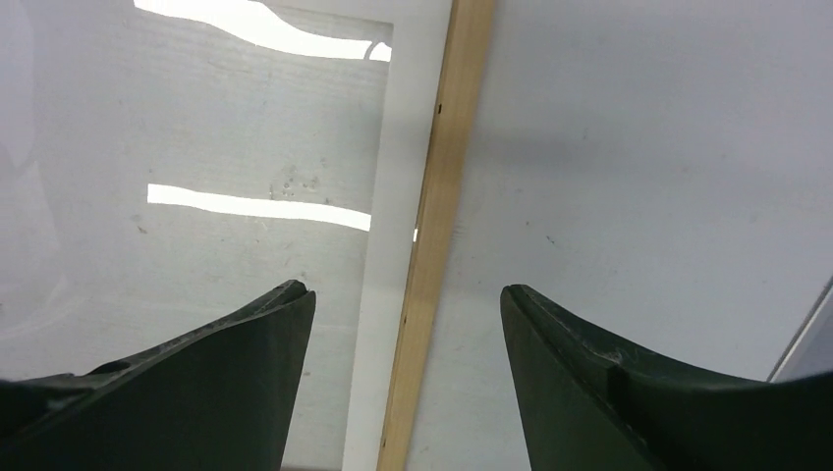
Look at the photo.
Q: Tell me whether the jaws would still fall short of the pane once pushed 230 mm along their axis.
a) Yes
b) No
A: b) No
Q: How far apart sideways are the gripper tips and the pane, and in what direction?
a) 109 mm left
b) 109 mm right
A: a) 109 mm left
